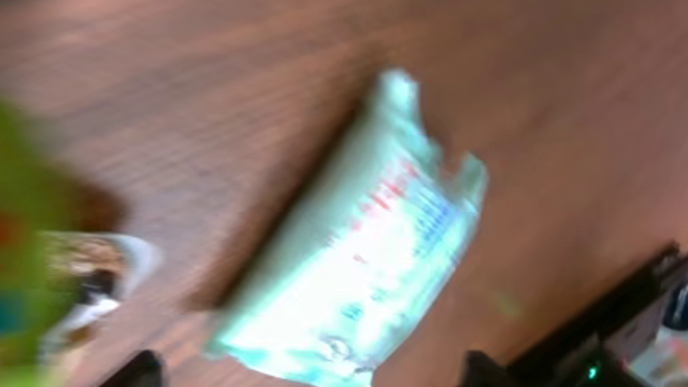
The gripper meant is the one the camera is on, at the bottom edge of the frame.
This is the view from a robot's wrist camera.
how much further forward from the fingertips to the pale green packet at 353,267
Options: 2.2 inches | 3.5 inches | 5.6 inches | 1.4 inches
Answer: 3.5 inches
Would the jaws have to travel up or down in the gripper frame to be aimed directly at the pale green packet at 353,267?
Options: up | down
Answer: down
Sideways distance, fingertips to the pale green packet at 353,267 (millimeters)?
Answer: right by 19 millimeters
